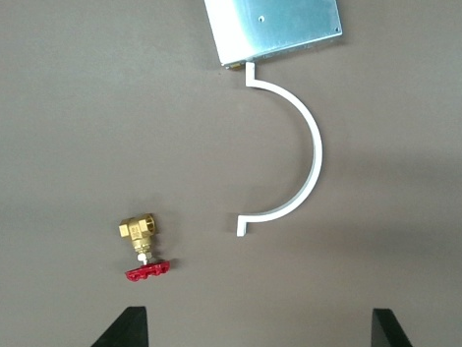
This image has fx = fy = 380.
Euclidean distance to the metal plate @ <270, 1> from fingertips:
33.3 centimetres
